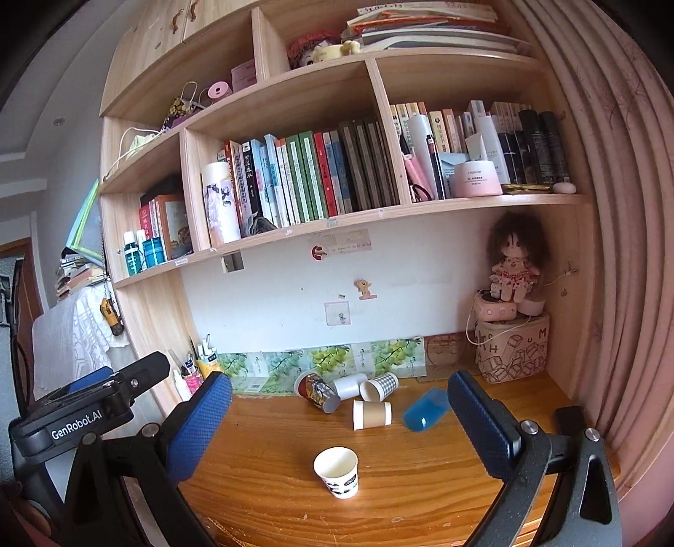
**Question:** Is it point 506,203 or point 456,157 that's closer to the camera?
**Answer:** point 506,203

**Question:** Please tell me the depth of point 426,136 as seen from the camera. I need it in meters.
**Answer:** ~0.349m

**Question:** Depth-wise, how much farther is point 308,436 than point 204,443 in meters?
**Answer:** ~0.466m

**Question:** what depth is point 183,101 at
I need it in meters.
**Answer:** ~0.524m

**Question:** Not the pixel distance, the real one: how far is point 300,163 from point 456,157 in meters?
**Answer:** ~0.327m

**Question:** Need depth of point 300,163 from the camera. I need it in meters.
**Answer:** ~0.506m

